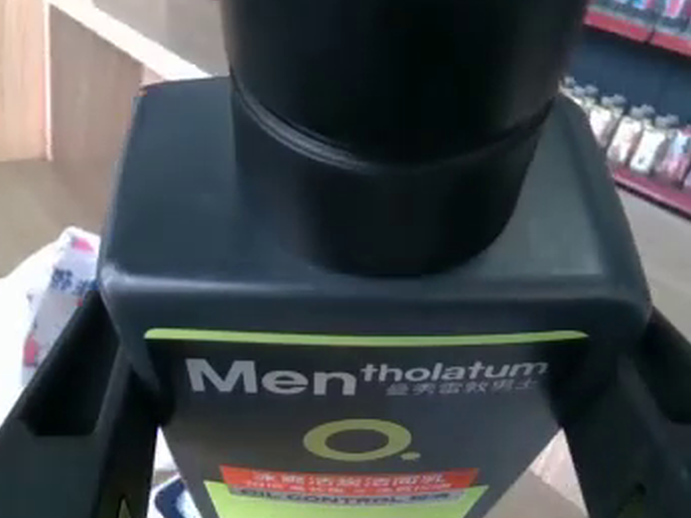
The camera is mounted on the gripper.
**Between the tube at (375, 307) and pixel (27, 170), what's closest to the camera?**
The tube at (375, 307).

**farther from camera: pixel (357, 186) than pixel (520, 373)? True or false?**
False.

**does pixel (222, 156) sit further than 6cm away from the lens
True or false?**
True.

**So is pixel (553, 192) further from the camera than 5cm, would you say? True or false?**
True.

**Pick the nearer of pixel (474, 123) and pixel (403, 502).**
Pixel (474, 123).

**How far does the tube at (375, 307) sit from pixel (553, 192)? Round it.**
3cm.

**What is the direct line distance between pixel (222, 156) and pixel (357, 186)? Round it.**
3cm.

